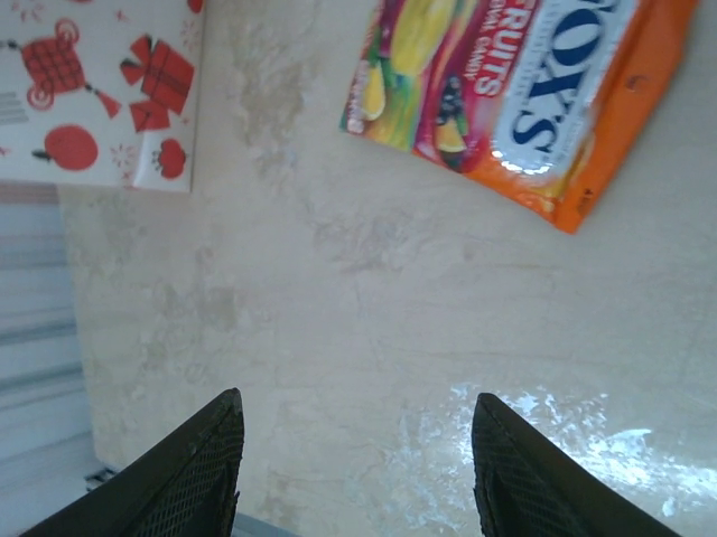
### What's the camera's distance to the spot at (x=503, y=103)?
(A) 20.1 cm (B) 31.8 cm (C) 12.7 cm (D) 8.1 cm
(A)

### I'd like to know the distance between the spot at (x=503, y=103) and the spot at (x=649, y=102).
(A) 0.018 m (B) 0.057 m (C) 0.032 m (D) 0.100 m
(B)

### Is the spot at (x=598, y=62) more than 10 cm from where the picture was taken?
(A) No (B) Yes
(B)

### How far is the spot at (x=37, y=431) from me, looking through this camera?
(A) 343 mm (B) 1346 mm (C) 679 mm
(C)

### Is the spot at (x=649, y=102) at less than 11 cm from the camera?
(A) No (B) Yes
(A)

